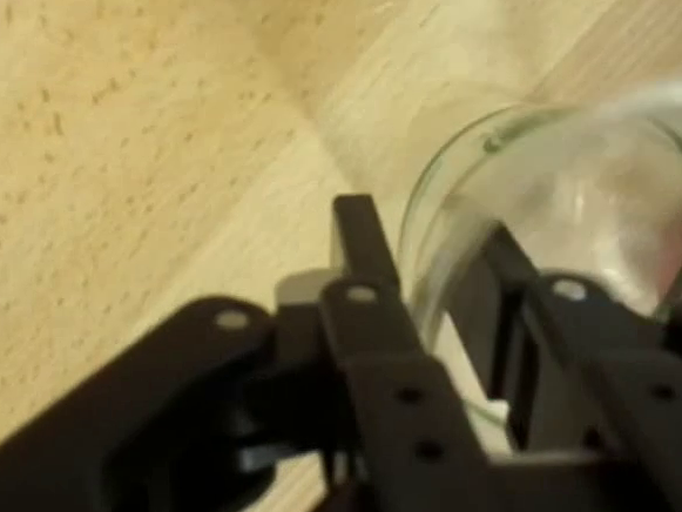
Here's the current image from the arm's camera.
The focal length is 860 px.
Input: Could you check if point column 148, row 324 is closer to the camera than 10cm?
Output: no
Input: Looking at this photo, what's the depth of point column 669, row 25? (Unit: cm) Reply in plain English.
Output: Along the camera's viewing axis, point column 669, row 25 is 24.9cm out.
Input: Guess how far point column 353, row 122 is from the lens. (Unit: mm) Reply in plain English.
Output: Looking through the camera, point column 353, row 122 is about 247mm away.
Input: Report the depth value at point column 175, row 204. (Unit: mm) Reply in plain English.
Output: Point column 175, row 204 sits 250mm from the camera.
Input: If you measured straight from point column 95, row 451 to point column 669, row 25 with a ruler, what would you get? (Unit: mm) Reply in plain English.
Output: The actual distance between point column 95, row 451 and point column 669, row 25 is close to 215mm.
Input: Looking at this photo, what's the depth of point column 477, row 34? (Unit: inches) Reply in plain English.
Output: The range from the camera to point column 477, row 34 is 9.6in.
